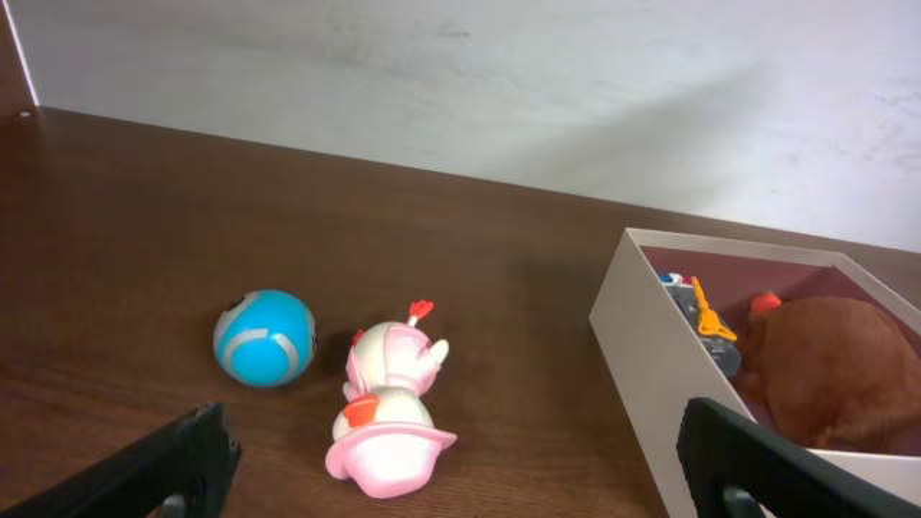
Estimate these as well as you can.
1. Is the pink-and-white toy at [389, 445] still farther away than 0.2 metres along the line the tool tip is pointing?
no
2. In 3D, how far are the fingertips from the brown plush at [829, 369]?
approx. 31.9 centimetres
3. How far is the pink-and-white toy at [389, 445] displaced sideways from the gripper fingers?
3.5 centimetres to the left
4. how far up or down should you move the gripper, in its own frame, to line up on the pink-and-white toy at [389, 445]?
10.8 centimetres down
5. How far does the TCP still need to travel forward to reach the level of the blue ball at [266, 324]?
approx. 15.1 centimetres
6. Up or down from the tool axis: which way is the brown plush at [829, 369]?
down
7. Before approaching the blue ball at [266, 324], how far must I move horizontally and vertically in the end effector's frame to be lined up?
11.1 centimetres to the left, then 7.7 centimetres down
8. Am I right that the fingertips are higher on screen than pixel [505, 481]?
yes
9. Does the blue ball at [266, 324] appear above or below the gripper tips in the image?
above
